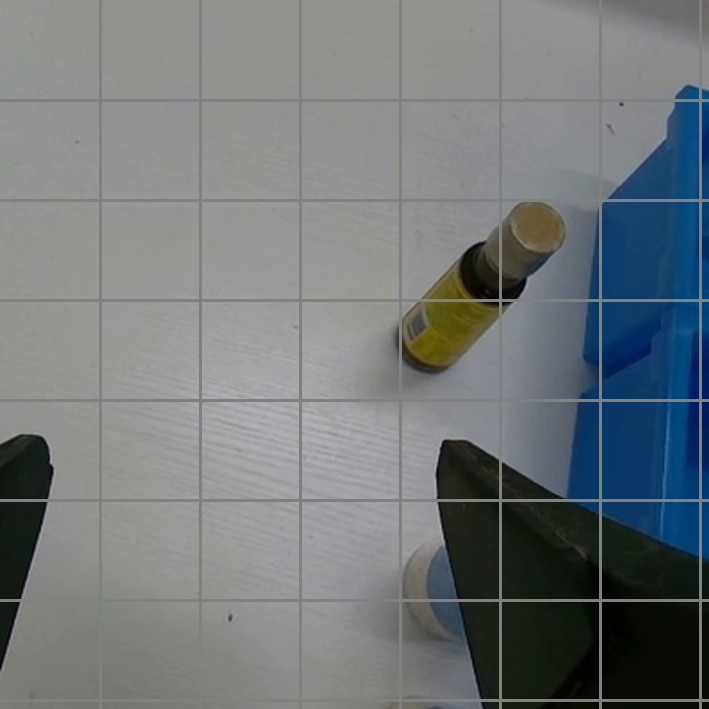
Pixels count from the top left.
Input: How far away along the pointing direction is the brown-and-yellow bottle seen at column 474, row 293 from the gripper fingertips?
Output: 18.1 cm.
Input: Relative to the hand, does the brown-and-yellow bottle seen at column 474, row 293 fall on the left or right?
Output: Right.
